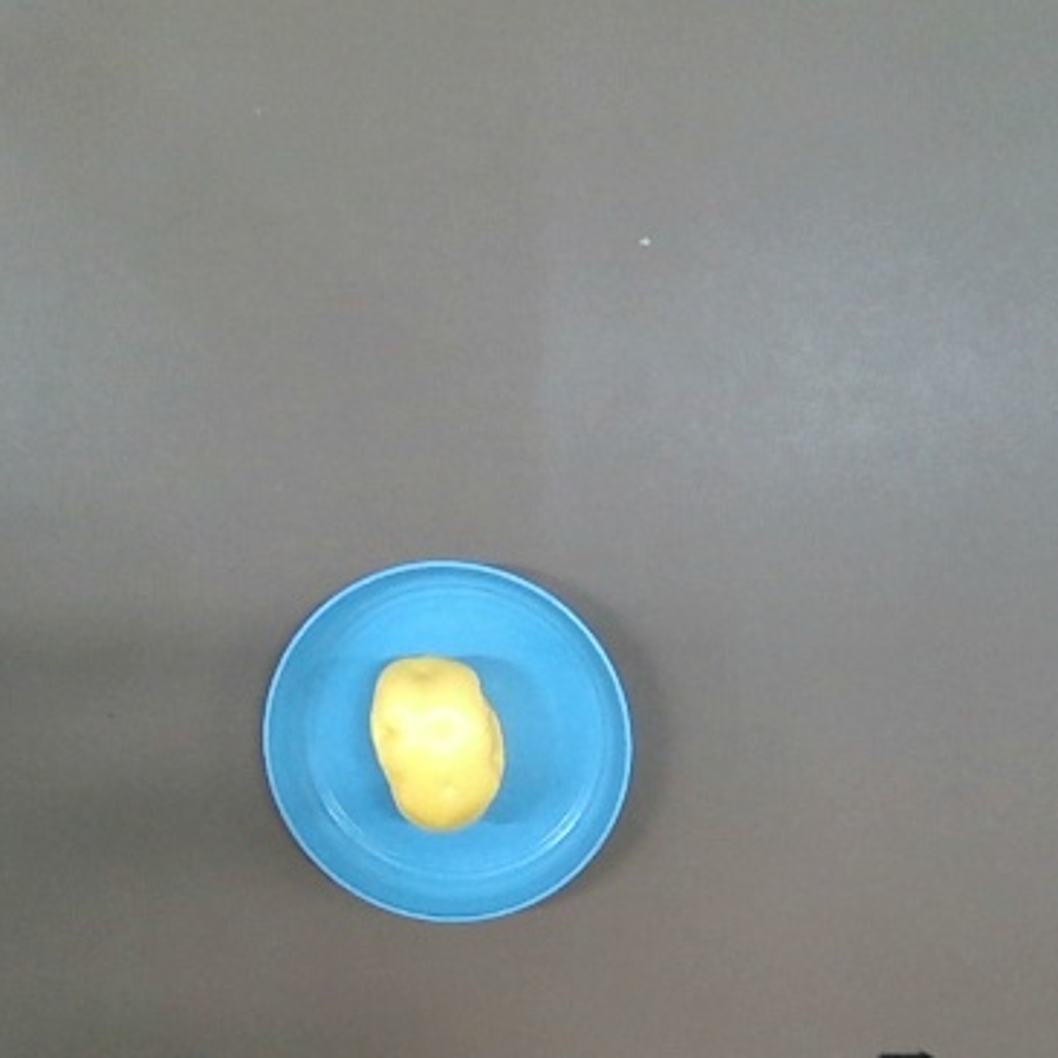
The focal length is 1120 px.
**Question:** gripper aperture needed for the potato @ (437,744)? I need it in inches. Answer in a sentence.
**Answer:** My estimate is 2.5 inches.

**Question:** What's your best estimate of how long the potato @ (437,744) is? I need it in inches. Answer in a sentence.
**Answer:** It measures roughly 3.6 inches.

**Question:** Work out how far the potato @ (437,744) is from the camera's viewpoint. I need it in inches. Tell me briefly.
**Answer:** 22.1 inches or so.

